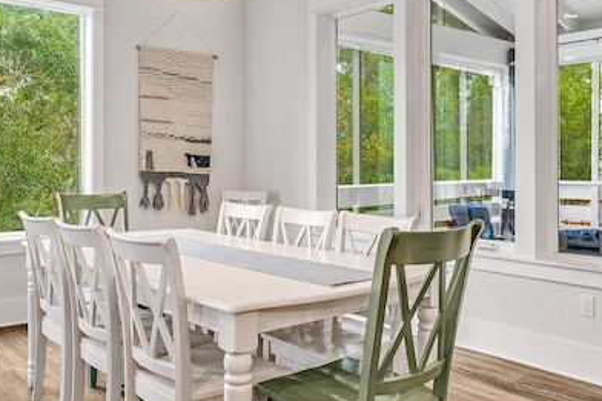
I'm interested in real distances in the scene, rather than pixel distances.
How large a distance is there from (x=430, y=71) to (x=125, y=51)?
7.60 ft

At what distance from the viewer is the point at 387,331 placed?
279 centimetres

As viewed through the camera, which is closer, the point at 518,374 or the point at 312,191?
the point at 518,374

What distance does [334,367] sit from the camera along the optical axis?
2.11m

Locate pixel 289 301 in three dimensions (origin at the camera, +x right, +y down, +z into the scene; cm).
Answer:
(-4, 30, 188)

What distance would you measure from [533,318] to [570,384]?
401 millimetres

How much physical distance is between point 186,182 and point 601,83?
10.2ft

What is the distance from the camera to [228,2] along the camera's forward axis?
5.38 metres

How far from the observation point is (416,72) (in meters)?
4.26

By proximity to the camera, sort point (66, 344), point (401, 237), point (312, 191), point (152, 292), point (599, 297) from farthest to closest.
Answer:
point (312, 191) > point (599, 297) > point (66, 344) > point (152, 292) > point (401, 237)

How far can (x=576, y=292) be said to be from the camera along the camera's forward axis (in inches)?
135

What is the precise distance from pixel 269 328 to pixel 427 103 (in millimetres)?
2796

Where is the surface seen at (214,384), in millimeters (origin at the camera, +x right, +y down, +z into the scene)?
(-276, 581, 1965)

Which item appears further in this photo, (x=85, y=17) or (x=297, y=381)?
(x=85, y=17)

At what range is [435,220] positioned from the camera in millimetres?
4309

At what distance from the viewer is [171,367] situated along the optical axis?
1.88 m

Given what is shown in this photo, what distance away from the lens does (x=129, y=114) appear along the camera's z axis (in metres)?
4.80

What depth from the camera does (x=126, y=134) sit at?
4.79 meters

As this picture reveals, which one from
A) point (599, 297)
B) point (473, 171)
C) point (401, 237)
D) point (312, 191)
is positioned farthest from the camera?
point (312, 191)

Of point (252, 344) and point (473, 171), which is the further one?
point (473, 171)

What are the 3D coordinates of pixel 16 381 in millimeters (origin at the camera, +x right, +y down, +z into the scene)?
(-1474, 938, 3134)

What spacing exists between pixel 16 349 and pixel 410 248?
2.98 m

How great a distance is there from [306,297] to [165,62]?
3.55 meters
